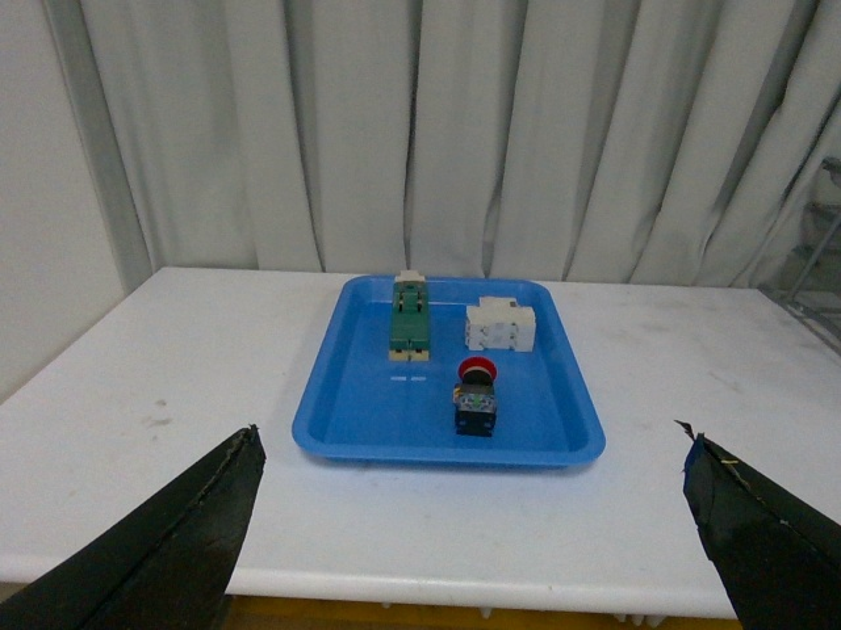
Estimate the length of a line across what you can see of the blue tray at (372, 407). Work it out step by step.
Real size ≈ 25.7 cm
Edge pixels: (315, 367), (581, 375)
Size in pixels = √((581 - 315)² + (375 - 367)²) = 266 px
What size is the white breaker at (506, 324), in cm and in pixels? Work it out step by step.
Real size ≈ 7.5 cm
Edge pixels: (467, 323), (535, 325)
Size in pixels = √((535 - 467)² + (325 - 323)²) = 68 px
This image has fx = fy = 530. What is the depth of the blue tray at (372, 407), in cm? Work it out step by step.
Distance = focal length · real size / size in pixels = 530 · 25.7 / 266 = 51.2 cm
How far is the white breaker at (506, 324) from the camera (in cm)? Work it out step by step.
Distance = focal length · real size / size in pixels = 530 · 7.5 / 68 = 58.5 cm
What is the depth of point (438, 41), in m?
0.562
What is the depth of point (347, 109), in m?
0.610
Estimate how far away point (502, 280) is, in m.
0.683
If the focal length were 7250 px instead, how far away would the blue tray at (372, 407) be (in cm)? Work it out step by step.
Distance = focal length · real size / size in pixels = 7250 · 25.7 / 266 = 700.5 cm
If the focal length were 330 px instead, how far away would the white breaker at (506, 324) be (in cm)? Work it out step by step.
Distance = focal length · real size / size in pixels = 330 · 7.5 / 68 = 36.4 cm
